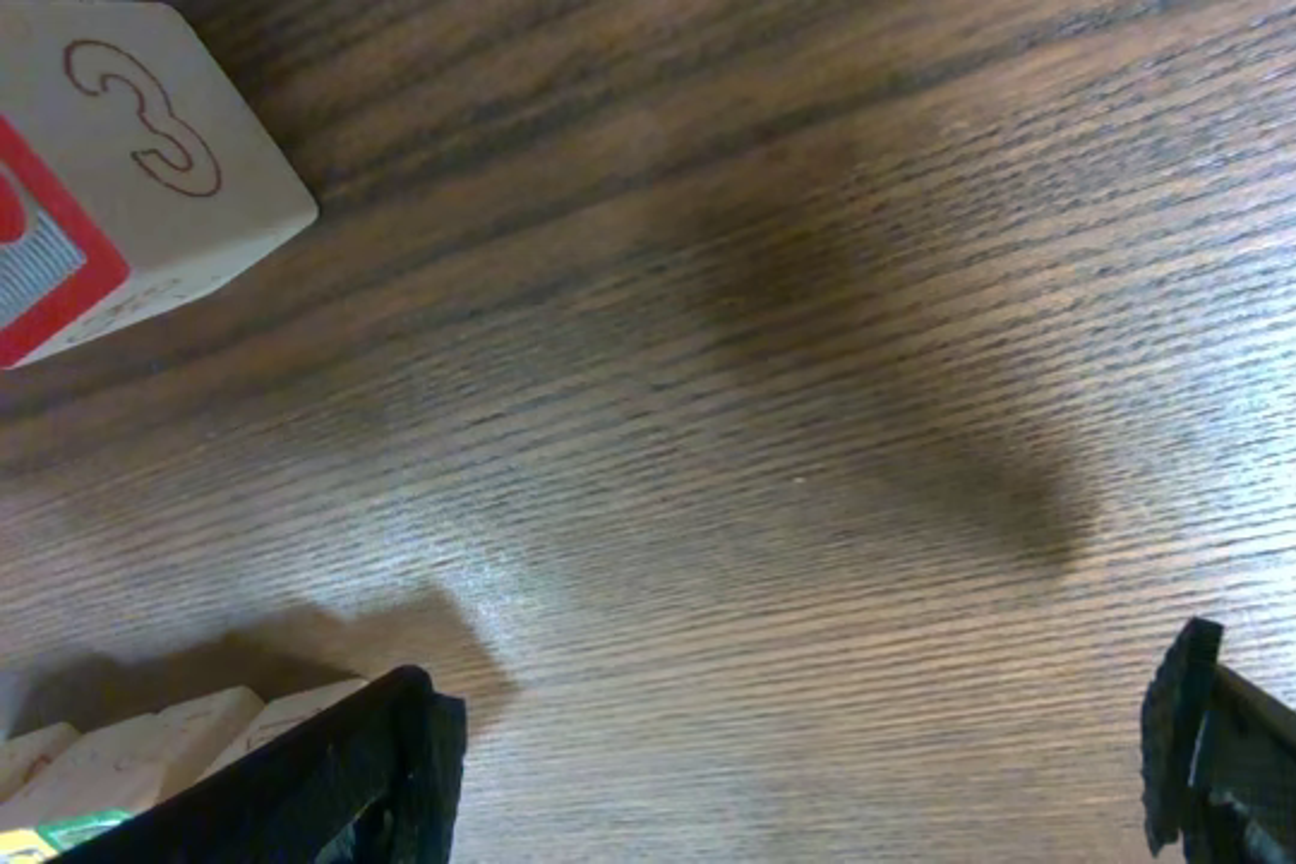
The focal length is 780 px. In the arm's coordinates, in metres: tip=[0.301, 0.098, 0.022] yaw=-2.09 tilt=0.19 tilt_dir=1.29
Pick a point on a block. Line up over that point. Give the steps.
Block: pixel (152, 190)
Spot straight below the gripper: (798, 559)
Gap right in the image ≈ -0.074 m
Gap up in the image ≈ 0.058 m
Image right, in the arm's axes = (cos(yaw), sin(yaw)) = (cos(-2.09), sin(-2.09)) = (-0.496, -0.868)
Image up, in the arm's axes = (-sin(yaw), cos(yaw)) = (0.868, -0.496)
Move = gap right · image right + gap up · image up = -0.074 · (-0.496, -0.868) + 0.058 · (0.868, -0.496) = (0.087, 0.035) m
New position = tip + move = (0.301, 0.098) + (0.087, 0.035) = (0.388, 0.133) m
Length of the move = √(0.087² + 0.035²) = 0.094 m
Lined up to begin with (within 0.02 m)? 0.094 ≥ 0.02, so no
